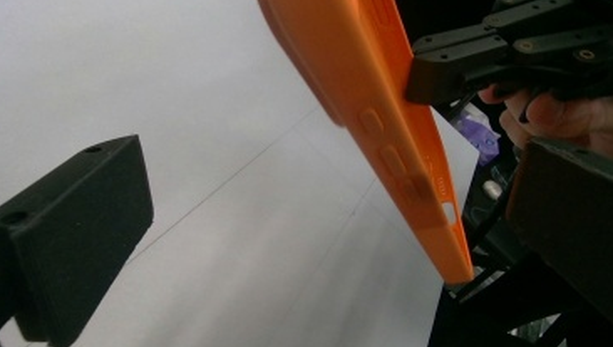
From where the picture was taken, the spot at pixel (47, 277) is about 5.7 centimeters away.
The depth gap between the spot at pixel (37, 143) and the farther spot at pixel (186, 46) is 11.1 centimeters.
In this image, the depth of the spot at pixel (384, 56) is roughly 14.7 centimeters.
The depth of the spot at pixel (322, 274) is 26.7 centimeters.
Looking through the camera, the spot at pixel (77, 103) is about 23.7 centimeters away.
